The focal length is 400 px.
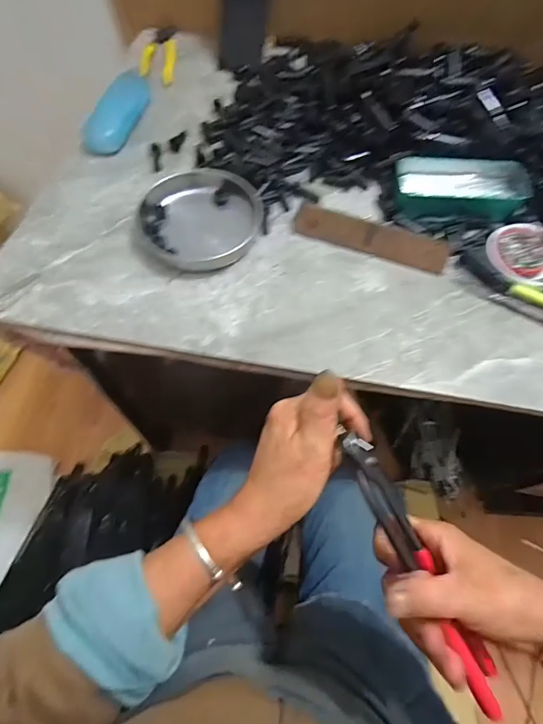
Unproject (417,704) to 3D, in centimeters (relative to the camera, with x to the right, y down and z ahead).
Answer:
(14.8, 34.7, 40.7)

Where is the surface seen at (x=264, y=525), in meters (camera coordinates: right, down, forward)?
(-0.005, 0.109, 0.268)

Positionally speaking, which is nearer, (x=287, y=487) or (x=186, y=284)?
(x=287, y=487)

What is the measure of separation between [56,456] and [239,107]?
112.6cm

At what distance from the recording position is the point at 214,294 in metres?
0.435

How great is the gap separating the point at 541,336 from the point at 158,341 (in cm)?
40.3

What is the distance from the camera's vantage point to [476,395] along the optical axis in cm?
39.2

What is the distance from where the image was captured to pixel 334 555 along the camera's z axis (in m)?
0.513

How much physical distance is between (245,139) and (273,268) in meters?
0.231

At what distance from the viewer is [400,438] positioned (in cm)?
116.2

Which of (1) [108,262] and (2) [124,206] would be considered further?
(2) [124,206]

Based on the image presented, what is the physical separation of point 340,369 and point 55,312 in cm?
30.4

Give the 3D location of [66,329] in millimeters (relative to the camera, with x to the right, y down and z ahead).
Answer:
(-210, -34, 411)

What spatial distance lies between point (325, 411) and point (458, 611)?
0.146m

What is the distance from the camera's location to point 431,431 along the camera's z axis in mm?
1125

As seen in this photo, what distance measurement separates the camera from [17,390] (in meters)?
1.215

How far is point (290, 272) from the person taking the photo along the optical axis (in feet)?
1.489

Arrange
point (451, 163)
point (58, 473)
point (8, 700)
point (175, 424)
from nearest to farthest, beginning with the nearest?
point (8, 700), point (451, 163), point (175, 424), point (58, 473)

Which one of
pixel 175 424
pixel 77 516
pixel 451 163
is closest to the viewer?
pixel 451 163

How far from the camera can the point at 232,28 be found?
2.123ft

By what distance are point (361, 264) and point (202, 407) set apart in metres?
0.607

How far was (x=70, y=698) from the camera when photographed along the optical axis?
0.244m

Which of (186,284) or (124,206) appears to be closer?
(186,284)
